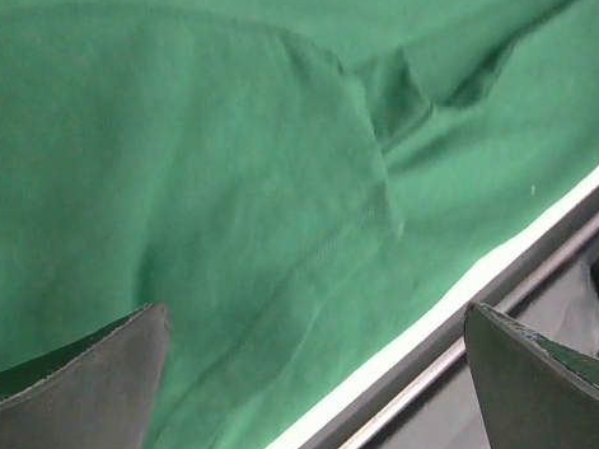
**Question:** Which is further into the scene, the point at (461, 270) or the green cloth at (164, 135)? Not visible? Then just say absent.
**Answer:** point at (461, 270)

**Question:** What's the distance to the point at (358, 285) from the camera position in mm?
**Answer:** 241

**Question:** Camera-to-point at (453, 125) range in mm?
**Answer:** 250

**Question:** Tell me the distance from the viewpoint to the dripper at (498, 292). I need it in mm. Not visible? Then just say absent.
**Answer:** absent

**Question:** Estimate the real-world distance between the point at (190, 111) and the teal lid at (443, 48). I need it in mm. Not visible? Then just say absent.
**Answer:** absent

